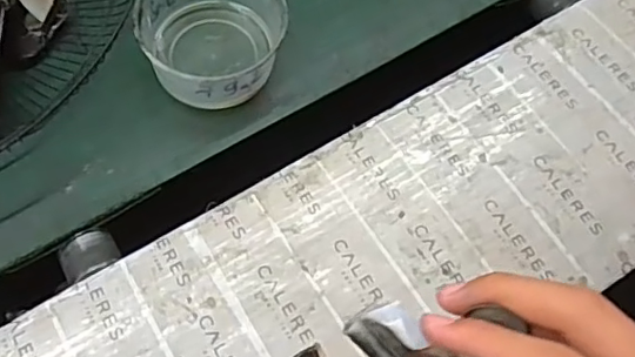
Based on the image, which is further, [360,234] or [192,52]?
[192,52]

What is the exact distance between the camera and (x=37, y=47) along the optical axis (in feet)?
1.74

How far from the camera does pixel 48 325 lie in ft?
1.45

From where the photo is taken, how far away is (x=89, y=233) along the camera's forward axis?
19.41 inches

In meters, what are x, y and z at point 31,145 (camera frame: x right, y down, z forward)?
(-0.229, -0.027, 0.503)

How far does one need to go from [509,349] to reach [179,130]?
0.36 meters

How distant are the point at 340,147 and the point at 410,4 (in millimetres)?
171

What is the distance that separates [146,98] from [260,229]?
0.496 ft

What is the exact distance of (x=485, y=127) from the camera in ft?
1.76

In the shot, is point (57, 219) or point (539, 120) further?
point (539, 120)

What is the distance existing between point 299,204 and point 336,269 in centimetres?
5.5

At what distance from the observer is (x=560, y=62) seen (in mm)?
570

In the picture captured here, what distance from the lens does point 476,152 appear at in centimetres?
52.8

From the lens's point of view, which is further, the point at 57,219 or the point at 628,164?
the point at 628,164

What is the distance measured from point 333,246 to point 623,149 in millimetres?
247

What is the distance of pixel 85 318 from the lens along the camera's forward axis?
445mm

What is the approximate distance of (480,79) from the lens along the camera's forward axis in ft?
1.83

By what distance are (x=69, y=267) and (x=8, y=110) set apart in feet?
0.44

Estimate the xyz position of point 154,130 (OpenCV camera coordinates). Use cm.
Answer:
(-13.4, -3.9, 52.3)

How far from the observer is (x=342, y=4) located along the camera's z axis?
0.59 meters

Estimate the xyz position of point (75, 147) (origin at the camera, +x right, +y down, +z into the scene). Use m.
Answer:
(-0.194, -0.025, 0.509)
